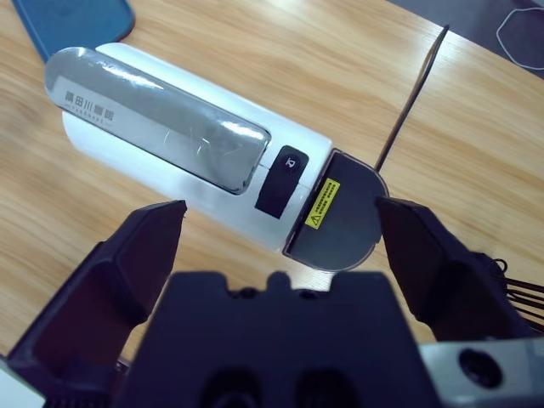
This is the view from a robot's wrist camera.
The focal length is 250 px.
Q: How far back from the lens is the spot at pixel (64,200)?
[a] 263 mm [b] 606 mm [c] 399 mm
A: c
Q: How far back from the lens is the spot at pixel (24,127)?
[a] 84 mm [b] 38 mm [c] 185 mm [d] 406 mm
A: d
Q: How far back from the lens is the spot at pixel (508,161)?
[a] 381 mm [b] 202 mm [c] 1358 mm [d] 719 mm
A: a
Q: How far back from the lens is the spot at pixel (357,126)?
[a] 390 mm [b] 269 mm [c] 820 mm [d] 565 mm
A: a
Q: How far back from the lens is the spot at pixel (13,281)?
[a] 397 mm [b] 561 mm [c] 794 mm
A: a
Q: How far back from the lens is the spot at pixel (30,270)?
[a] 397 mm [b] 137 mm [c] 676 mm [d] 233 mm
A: a
